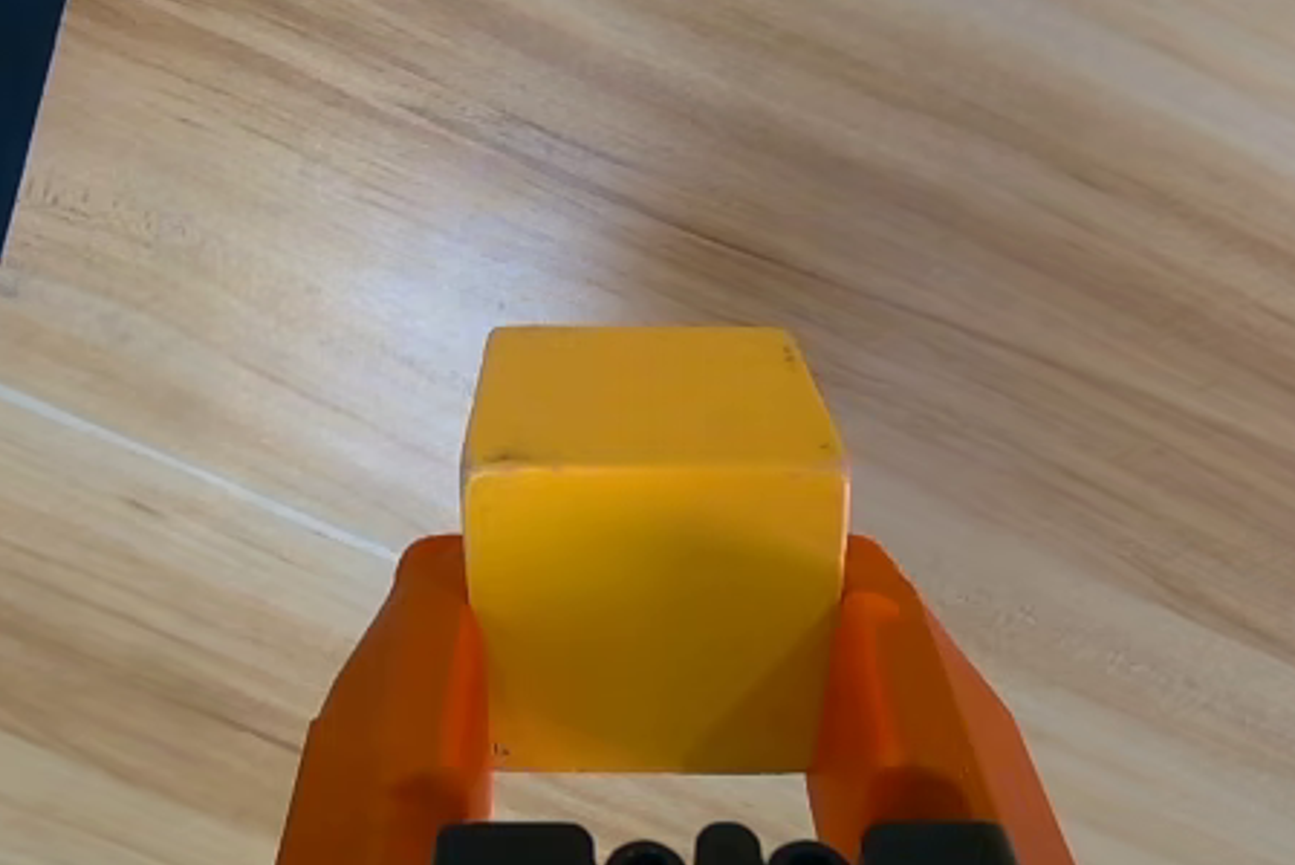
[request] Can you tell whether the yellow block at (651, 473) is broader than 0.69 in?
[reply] yes
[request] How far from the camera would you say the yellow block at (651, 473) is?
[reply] 0.118 m
